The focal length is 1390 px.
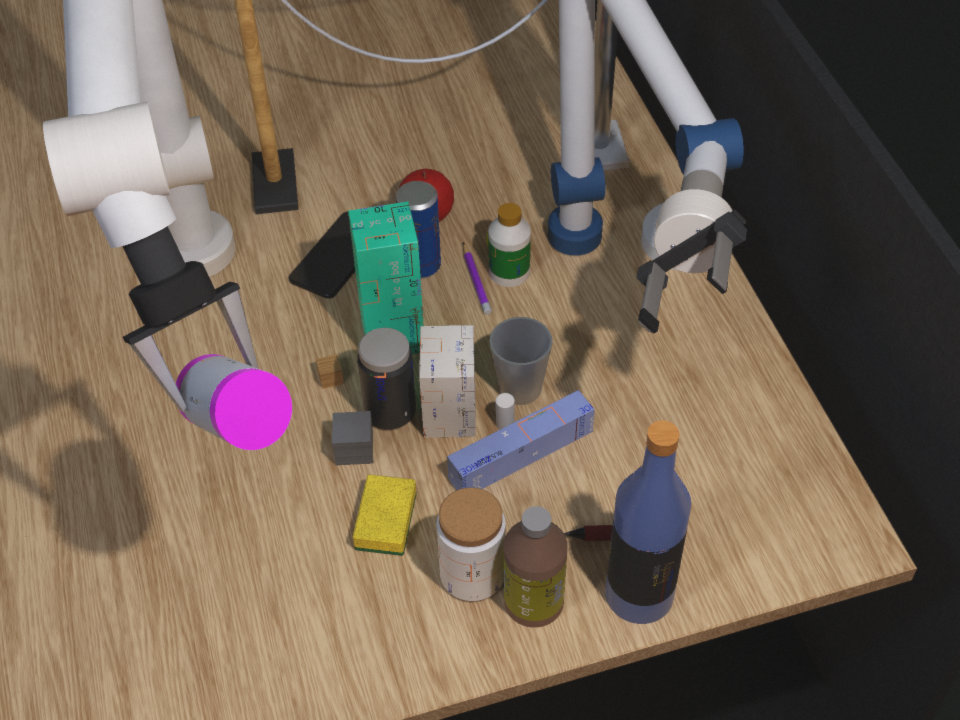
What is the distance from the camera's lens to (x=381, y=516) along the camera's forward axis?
1.584m

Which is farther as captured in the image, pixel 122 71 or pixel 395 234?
pixel 395 234

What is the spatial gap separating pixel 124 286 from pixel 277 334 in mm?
228

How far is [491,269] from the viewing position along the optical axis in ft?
6.021

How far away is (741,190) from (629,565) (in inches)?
33.01

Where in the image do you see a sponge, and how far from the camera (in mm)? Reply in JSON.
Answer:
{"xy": [385, 515], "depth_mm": 1584}

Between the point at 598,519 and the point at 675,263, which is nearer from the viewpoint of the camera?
the point at 675,263

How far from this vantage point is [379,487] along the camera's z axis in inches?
63.33

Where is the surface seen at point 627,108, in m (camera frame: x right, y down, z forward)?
(0.218, -0.372, 2.062)

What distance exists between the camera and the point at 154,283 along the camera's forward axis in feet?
4.012

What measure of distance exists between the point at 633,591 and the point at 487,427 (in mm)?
314

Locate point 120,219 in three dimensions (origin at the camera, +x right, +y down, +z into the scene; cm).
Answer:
(-30.7, -12.0, 119.1)

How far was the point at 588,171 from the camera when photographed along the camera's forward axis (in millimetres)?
1786

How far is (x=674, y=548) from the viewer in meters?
1.417

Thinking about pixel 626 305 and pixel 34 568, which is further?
pixel 626 305

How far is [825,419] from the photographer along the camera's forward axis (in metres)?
1.697

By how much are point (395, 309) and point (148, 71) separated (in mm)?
401

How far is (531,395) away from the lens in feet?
5.589
